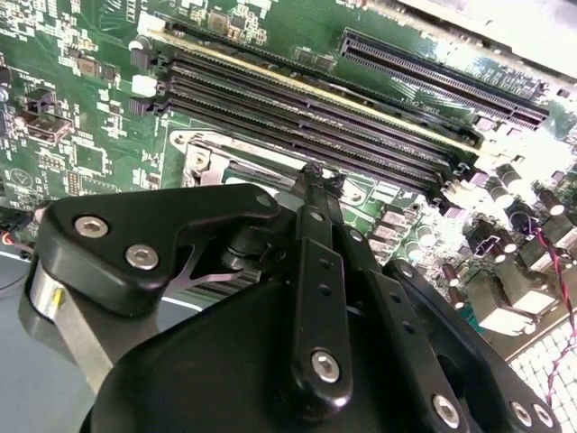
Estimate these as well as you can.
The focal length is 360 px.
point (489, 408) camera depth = 8 centimeters
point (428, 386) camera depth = 7 centimeters
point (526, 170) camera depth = 17 centimeters
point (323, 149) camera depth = 17 centimeters
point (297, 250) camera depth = 9 centimeters
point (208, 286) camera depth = 24 centimeters
